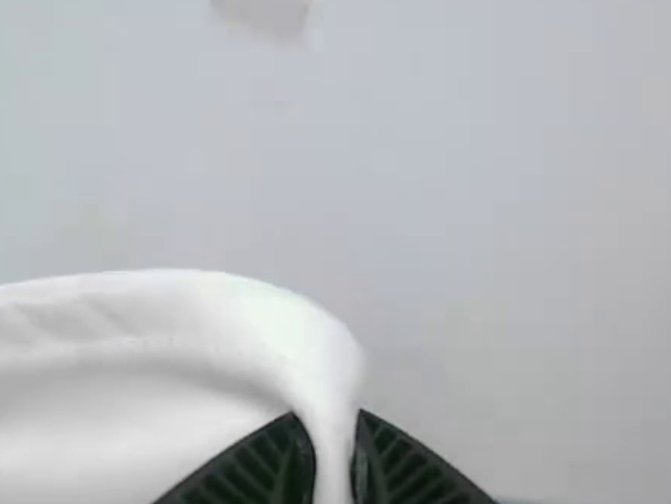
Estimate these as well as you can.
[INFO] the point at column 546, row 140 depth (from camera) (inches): 20
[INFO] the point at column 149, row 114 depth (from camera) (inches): 19
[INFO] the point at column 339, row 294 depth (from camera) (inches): 21
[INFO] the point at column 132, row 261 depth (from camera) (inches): 21
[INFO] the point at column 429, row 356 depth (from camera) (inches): 22
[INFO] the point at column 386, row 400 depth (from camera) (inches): 23
